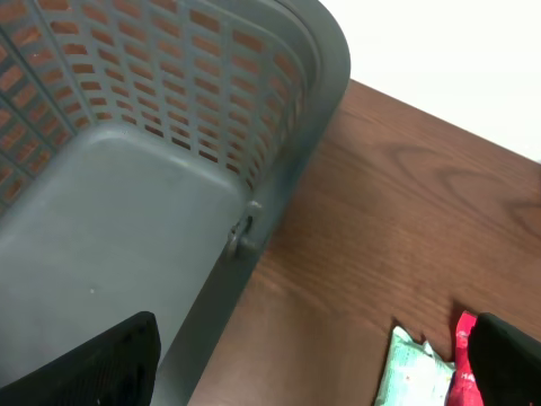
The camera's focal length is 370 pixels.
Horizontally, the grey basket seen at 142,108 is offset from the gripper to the left.
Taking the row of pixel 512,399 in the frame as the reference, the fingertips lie above it.
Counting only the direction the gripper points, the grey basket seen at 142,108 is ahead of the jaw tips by 350 mm.
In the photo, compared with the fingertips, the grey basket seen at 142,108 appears higher.
